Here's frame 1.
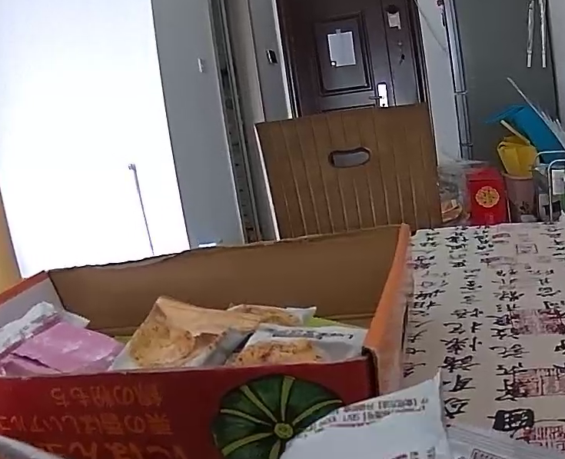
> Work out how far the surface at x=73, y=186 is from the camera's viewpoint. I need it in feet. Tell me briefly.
The surface at x=73, y=186 sits about 10.2 ft away.
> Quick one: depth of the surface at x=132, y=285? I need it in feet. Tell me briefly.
Somewhere near 1.6 ft.
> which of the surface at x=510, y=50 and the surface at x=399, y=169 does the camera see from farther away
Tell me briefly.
The surface at x=510, y=50 is further.
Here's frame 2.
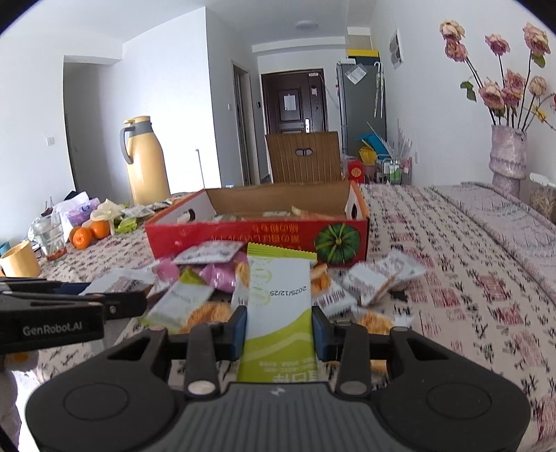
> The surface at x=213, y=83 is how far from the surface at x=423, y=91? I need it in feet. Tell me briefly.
It comes to 7.5 ft.
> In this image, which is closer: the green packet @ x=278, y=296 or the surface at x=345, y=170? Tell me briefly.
The green packet @ x=278, y=296, it seems.
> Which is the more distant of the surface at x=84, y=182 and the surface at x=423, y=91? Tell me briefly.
I'd go with the surface at x=84, y=182.
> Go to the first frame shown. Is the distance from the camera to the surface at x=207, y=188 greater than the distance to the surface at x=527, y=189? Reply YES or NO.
YES.
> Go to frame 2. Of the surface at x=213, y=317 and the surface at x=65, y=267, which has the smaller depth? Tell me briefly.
Should be the surface at x=213, y=317.
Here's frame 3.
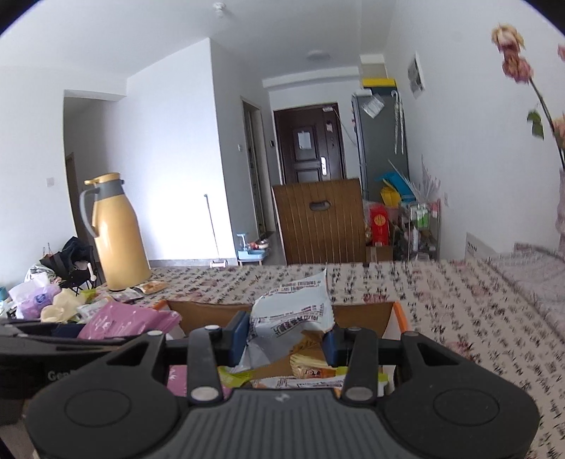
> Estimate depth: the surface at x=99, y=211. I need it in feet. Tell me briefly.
1.8 ft.
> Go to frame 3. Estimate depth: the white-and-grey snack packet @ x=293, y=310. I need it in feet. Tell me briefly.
0.4 ft or so.
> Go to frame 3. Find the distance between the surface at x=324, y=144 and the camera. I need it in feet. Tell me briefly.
The depth is 14.2 ft.
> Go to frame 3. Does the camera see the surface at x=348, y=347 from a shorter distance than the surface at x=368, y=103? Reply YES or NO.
YES.
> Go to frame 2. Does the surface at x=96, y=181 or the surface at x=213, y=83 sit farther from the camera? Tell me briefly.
I think the surface at x=96, y=181.
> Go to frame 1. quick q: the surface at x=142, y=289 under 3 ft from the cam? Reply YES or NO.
YES.
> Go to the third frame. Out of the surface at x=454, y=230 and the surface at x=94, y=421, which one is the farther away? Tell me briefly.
That's the surface at x=454, y=230.
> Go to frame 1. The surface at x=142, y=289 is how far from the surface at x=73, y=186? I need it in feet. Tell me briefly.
That's roughly 9.3 ft.
